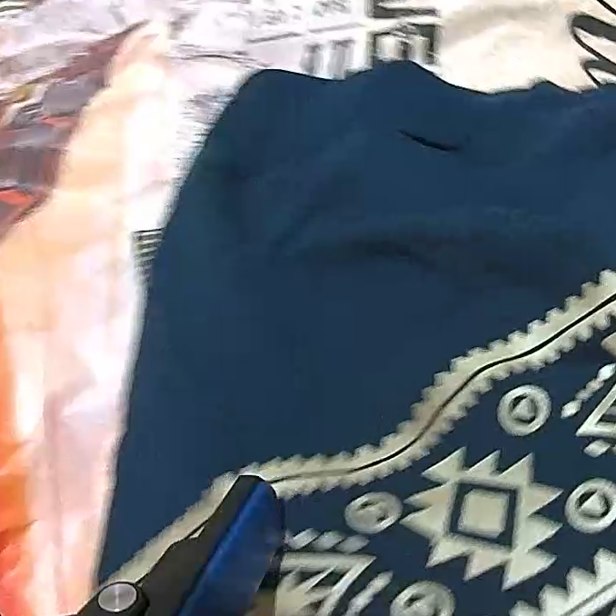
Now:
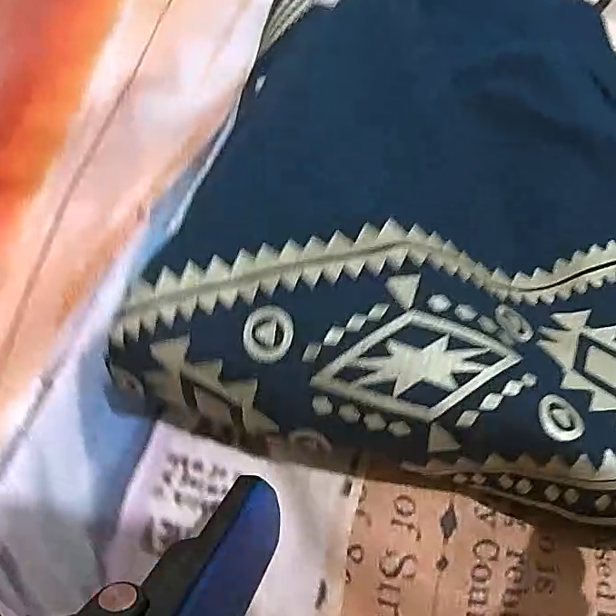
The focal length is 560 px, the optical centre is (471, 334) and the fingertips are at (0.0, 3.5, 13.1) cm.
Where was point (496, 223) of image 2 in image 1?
[348, 391]
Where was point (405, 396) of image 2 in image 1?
out of view
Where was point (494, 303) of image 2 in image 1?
[349, 498]
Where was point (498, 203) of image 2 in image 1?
[343, 367]
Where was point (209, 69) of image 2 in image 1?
[110, 347]
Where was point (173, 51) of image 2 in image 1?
[73, 352]
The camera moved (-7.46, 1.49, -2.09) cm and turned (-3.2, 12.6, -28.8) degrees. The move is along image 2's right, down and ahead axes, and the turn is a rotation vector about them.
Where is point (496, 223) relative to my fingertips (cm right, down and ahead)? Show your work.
In image 1: (348, 391)
Lens distortion: small
With the camera's turn undone = (348, 391) rotated by (3.2, -12.6, 28.8) degrees = (210, 261)
Parallax in x = 210 - 496 = -286 px
Pixels from centre = 210 - 471 = -261 px
Depth = (focal length * move right - pixels from centre * move ahead) / parallax = (560 * (-7.46) - (-261) * (-2.09)) / (-286) = (-4177.6 - 545.49) / (-286) = -4723.09 / (-286) = 16.5 cm
Right of the camera = (x - centre x) * depth / focal length = (496 - 471) * 16.5 / 560 = 0.7 cm
Down from the camera = (y - centre y) * depth / focal length = (223 - 334) * 16.5 / 560 = -3.3 cm
From the fingertips = (right, down, depth) - fingertips = (0.7, -3.3, 16.5) - (0.0, 3.5, 13.1) = (0.7, -6.8, 3.4) cm
Would closing now pinch that exact spot? no
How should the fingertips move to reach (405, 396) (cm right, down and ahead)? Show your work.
In image 1: out of view, so can't triangulate
Estimated depth: about 12.2 cm
Right of the camera = (x - centre x) * depth / focal length = (405 - 471) * 12.2 / 560 = -1.4 cm
Down from the camera = (y - centre y) * depth / focal length = (396 - 334) * 12.2 / 560 = 1.4 cm
From the fingertips = (right, down, depth) - fingertips = (-1.4, 1.4, 12.2) - (0.0, 3.5, 13.1) = (-1.4, -2.1, -0.9) cm
Would closing now pinch that exact spot? no
